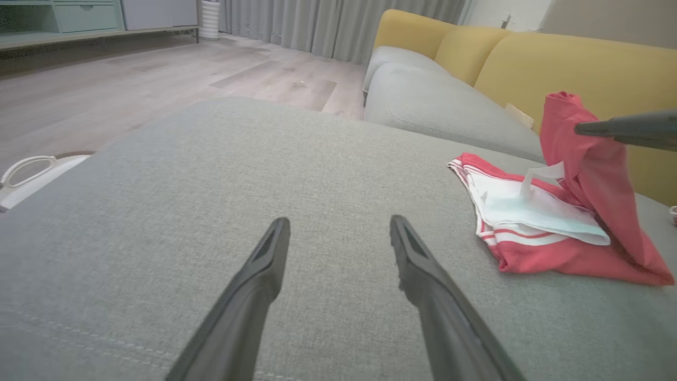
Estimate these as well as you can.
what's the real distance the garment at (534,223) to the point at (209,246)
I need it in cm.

31.0 centimetres

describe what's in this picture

A gripper is over a grey sofa seat with yellow back cushions, with a red and white cloth item being lifted on the right and a wood-look floor, curtains and a cabinet behind.

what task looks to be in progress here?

Folding or picking up a cloth item

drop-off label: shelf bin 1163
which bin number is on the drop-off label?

The drop-off label says bin 1163.

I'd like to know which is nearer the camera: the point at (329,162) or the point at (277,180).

the point at (277,180)

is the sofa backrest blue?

No, the backrest is yellow.

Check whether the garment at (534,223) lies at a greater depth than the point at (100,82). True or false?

false

